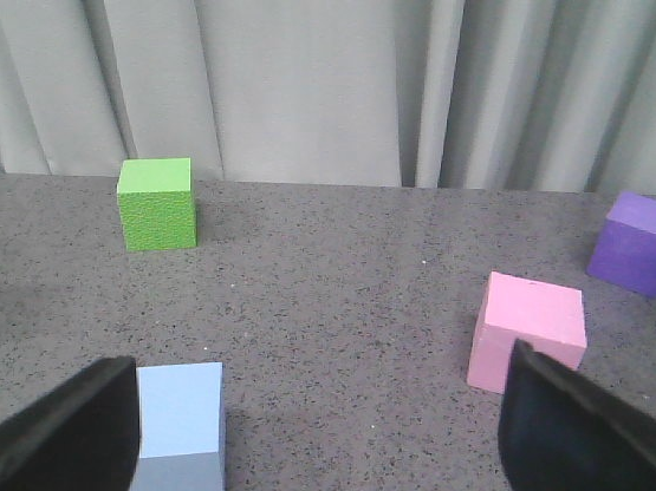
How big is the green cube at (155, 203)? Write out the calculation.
Real size ≈ 8.1 cm
Endpoints: (154, 159), (158, 248)
Apparent size = √((158 − 154)² + (248 − 159)²) = 89 px
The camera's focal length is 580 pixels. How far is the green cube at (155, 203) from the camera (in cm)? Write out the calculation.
Depth = focal length × real size / apparent size = 580 × 8.1 / 89 = 52.8 cm
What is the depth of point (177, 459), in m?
0.288
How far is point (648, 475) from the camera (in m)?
0.071
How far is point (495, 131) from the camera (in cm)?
62.2
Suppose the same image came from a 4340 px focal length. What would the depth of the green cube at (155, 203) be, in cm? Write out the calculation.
Depth = focal length × real size / apparent size = 4340 × 8.1 / 89 = 395.0 cm
